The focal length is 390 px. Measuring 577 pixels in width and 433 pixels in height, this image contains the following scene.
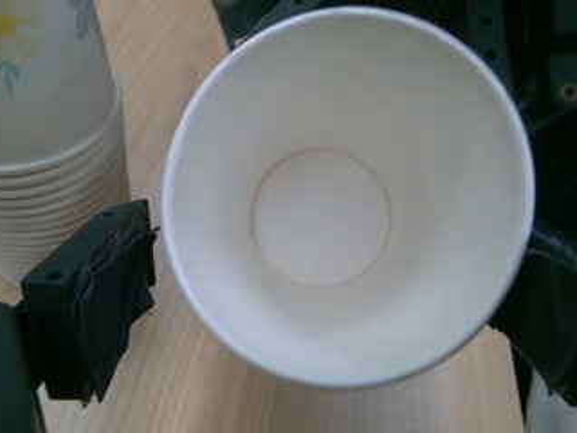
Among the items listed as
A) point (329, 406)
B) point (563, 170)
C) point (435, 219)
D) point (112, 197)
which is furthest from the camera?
point (563, 170)

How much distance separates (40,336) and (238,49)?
0.218ft

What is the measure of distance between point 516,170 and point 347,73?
0.04m

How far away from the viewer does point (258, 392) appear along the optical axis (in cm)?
18.8

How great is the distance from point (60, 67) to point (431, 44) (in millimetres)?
98

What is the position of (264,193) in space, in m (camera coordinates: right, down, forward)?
(-0.007, -0.006, 0.111)

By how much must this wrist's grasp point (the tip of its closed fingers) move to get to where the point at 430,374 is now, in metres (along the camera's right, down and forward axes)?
(0.073, 0.079, 0.104)

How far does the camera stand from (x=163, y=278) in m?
0.21

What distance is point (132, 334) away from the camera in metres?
0.19

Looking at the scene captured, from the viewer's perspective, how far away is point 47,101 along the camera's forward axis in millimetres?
109

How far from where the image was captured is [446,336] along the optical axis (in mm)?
77

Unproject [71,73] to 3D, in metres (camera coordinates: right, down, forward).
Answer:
(-0.064, -0.042, 0.112)

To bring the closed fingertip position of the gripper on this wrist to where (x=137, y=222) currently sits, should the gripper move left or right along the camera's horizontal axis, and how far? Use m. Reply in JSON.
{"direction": "left", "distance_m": 0.039}

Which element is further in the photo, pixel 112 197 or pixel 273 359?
pixel 112 197

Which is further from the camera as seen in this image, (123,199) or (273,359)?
(123,199)

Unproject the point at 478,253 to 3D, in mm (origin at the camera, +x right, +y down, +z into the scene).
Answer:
(40, 8, 84)

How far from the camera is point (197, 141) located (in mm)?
83

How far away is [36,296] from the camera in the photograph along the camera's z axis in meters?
0.06

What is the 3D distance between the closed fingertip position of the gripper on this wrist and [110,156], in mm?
85

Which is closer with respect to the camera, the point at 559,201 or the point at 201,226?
the point at 201,226

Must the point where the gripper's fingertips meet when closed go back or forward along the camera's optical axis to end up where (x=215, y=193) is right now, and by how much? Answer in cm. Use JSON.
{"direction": "back", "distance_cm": 2.2}

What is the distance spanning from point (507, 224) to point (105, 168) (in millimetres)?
134

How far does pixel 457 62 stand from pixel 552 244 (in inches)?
1.62

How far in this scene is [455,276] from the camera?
0.283 feet

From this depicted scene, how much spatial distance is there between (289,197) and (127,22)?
0.956ft

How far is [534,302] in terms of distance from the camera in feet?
0.27

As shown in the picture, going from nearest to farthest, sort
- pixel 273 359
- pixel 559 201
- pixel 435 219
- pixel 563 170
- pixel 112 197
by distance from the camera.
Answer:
pixel 273 359
pixel 435 219
pixel 112 197
pixel 559 201
pixel 563 170
